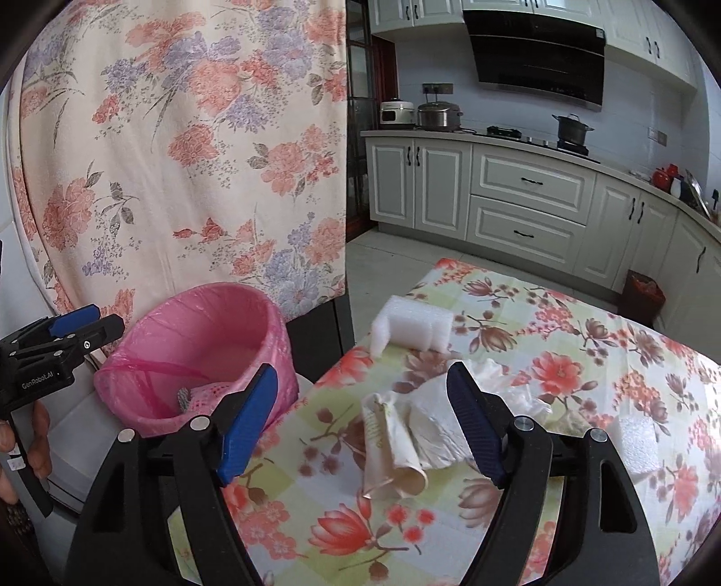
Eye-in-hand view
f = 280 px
**quick q: the point at column 524, row 303 under 0.2 m from the cam?**
No.

**What depth would a depth sensor at the camera report for the point at column 431, row 247?**
1.858 m.

**Compute the norm of the vector from the point at column 431, row 247 to the point at column 562, row 155.**
1.083 m.

**Camera distance of the point at column 500, row 240?**
1.532 m.

**Farther one, the point at column 452, row 266 or the point at column 597, row 249?**
The point at column 597, row 249.

**What's the camera-distance offset of the point at column 411, row 112 beyond the point at column 562, row 155?**
0.646 m.

**If you measured straight from the point at column 597, row 249 to the point at column 524, row 303 with a ruler, what would you get?**
1.330 m.

**I want to know how far the point at column 411, row 112 is from the point at column 452, row 266.**
1.750 m.

